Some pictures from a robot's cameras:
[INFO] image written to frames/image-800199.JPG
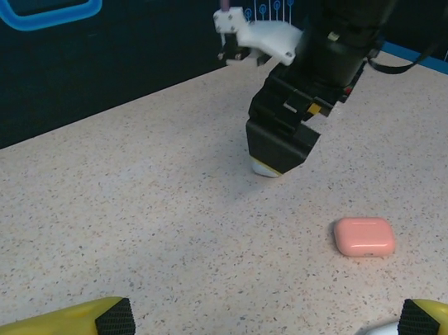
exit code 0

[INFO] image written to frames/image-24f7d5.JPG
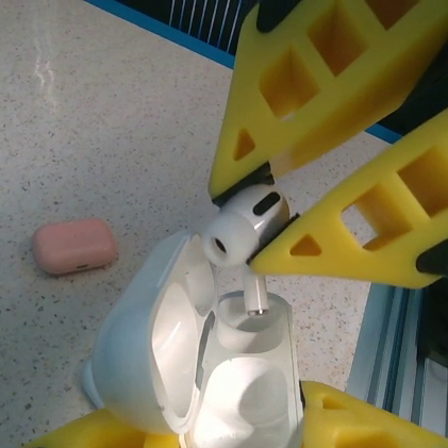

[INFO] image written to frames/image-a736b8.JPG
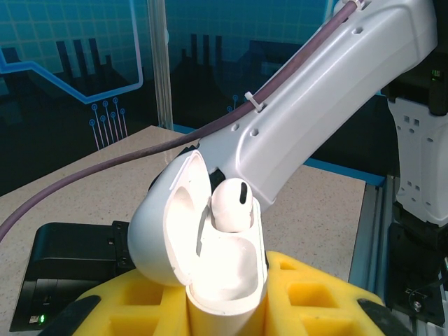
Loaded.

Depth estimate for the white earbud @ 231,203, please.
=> 9.0 centimeters
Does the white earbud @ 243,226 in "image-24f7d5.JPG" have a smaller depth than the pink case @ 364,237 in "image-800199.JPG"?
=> yes
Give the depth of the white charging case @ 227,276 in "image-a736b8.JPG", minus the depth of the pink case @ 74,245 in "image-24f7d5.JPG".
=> -24.2 centimeters
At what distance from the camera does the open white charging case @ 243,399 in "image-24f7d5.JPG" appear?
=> 7.8 centimeters
